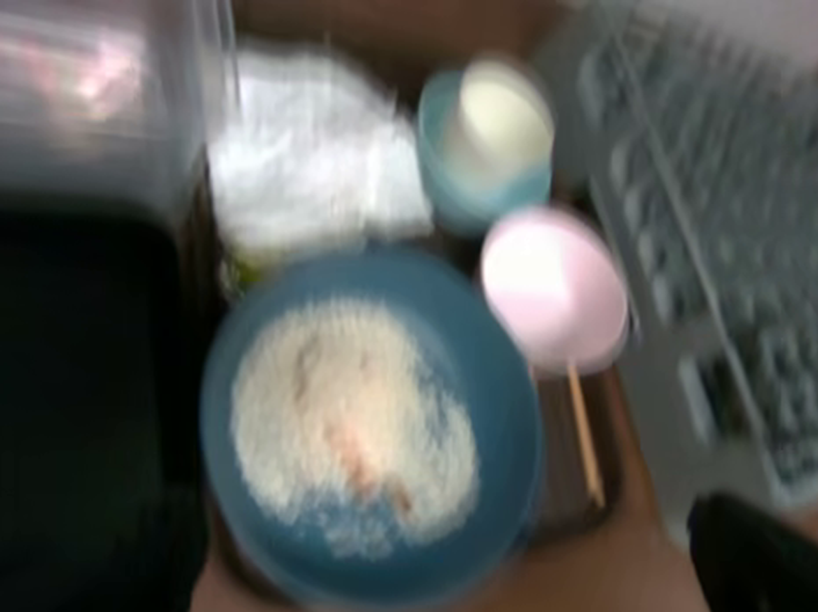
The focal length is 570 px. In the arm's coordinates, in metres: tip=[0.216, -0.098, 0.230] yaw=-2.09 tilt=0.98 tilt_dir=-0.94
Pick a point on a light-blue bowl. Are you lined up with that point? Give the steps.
Light-blue bowl: pixel (468, 211)
Where the gripper would land if it went straight down: (191, 544)
Error right in the picture ≈ 0.145 m
Error up in the picture ≈ 0.229 m
Picture right, in the arm's axes = (cos(yaw), sin(yaw)) = (cos(-2.09), sin(-2.09)) = (-0.496, -0.868)
Picture up, in the arm's axes = (-sin(yaw), cos(yaw)) = (0.868, -0.496)
Move = error right × picture right + error up × picture up = 0.145 × (-0.496, -0.868) + 0.229 × (0.868, -0.496) = (0.127, -0.239) m
Target = tip + move = (0.216, -0.098) + (0.127, -0.239) = (0.343, -0.337) m
Length of the move = √(0.127² + (-0.239)²) = 0.271 m
Lined up (within 0.02 m)? 0.271 ≥ 0.02, so no
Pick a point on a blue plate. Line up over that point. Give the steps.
Blue plate: pixel (421, 577)
Where the gripper would land if it went straight down: (191, 544)
Error right in the picture ≈ 0.120 m
Error up in the picture ≈ -0.014 m
Picture right, in the arm's axes = (cos(yaw), sin(yaw)) = (cos(-2.09), sin(-2.09)) = (-0.496, -0.868)
Picture up, in the arm's axes = (-sin(yaw), cos(yaw)) = (0.868, -0.496)
Move = error right × picture right + error up × picture up = 0.120 × (-0.496, -0.868) + (-0.014) × (0.868, -0.496) = (-0.072, -0.097) m
Target = tip + move = (0.216, -0.098) + (-0.072, -0.097) = (0.144, -0.195) m
Length of the move = √((-0.072)² + (-0.097)²) = 0.121 m
Lined up to begin with (within 0.02 m)? 0.121 ≥ 0.02, so no
